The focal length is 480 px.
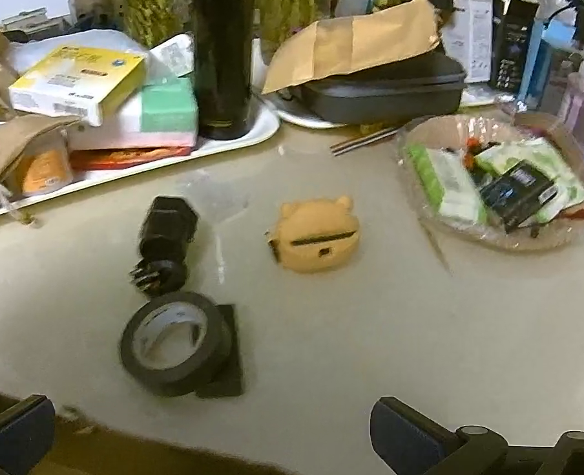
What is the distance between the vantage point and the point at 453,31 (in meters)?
0.667

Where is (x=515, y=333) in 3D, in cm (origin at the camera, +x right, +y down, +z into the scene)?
(18.6, 7.4, 36.5)

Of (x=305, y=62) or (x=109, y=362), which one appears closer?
(x=109, y=362)

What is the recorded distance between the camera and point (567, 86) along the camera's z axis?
60.2 centimetres

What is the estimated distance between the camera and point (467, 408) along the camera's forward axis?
31.2cm

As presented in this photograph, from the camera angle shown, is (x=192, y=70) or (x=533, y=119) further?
(x=533, y=119)

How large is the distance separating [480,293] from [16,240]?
1.369ft

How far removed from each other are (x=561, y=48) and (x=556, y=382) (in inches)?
19.65

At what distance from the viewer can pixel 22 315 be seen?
0.333 metres

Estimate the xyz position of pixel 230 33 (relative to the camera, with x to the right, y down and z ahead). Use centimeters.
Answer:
(-5.5, -20.7, 45.8)

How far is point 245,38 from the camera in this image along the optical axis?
0.469 m

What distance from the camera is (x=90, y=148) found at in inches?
18.30

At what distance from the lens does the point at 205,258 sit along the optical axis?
0.397 m

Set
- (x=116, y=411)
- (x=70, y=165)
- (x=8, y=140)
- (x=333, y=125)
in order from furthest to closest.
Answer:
1. (x=333, y=125)
2. (x=70, y=165)
3. (x=8, y=140)
4. (x=116, y=411)

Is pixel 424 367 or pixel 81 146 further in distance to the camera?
pixel 81 146

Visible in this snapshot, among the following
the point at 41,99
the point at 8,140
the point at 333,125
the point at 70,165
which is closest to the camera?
the point at 8,140

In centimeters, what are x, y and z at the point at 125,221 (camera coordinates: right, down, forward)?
(-15.0, -1.6, 42.2)

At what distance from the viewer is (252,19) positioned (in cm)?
46.2

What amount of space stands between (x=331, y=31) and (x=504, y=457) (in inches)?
20.41

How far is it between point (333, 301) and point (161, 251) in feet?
0.451

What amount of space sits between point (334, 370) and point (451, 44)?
56.9 cm

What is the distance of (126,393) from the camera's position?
0.970ft

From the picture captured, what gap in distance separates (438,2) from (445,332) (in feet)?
1.658
